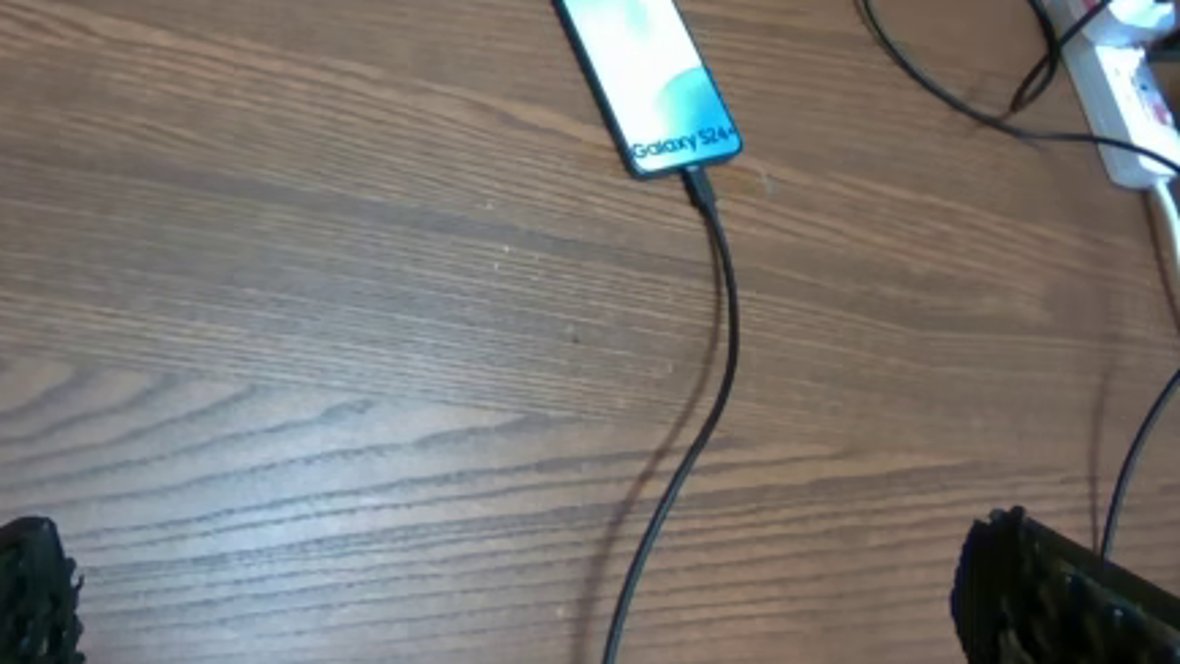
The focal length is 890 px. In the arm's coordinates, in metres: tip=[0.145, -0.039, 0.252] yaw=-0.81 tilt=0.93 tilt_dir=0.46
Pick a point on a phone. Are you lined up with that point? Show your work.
Phone: at (667, 115)
Spot straight below the gripper: (215, 620)
Gap right in the image ≈ 0.202 m
Gap up in the image ≈ 0.257 m
Image right, in the arm's axes = (cos(yaw), sin(yaw)) = (cos(-0.81), sin(-0.81)) = (0.689, -0.724)
Image up, in the arm's axes = (-sin(yaw), cos(yaw)) = (0.724, 0.689)
Move = gap right · image right + gap up · image up = 0.202 · (0.689, -0.724) + 0.257 · (0.724, 0.689) = (0.325, 0.031) m
Goal = tip + move = (0.145, -0.039) + (0.325, 0.031) = (0.470, -0.008) m
Length of the move = √(0.325² + 0.031²) = 0.326 m
Lined up (within 0.02 m)? 0.326 ≥ 0.02, so no
